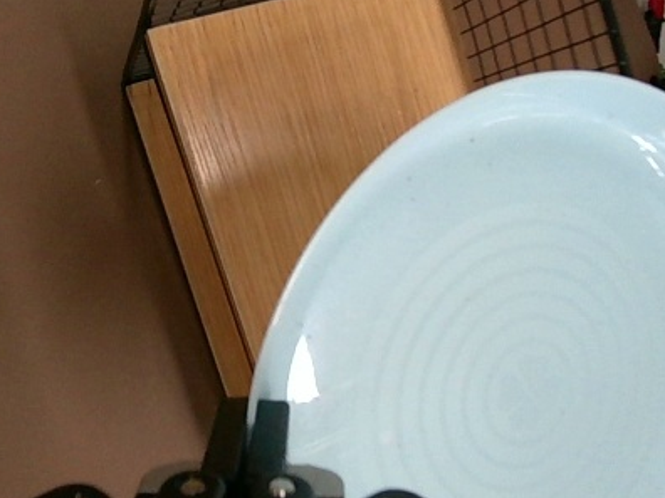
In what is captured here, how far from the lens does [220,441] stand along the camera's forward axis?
0.455 feet

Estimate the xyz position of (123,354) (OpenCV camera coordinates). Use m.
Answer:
(-0.139, 0.070, 0.429)

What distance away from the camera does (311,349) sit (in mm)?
164

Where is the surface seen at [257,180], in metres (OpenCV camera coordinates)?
(-0.034, -0.031, 0.291)

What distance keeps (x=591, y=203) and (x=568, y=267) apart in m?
0.019

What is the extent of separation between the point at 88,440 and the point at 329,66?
29.1 centimetres

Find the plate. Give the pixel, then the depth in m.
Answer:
[546, 354], 0.190 m

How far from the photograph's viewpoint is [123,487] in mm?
434

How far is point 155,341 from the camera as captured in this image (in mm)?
436

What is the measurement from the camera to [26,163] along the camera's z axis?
40.1 centimetres

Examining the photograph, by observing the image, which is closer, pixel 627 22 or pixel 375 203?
pixel 375 203

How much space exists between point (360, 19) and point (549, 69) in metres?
0.249

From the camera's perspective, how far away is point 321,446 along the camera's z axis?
169 millimetres

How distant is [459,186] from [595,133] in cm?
4.2

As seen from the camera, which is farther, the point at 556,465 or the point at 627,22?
the point at 627,22

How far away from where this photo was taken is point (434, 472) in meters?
0.185

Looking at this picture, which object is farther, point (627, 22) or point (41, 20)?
point (627, 22)

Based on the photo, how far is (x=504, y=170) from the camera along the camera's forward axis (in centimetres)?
17.0
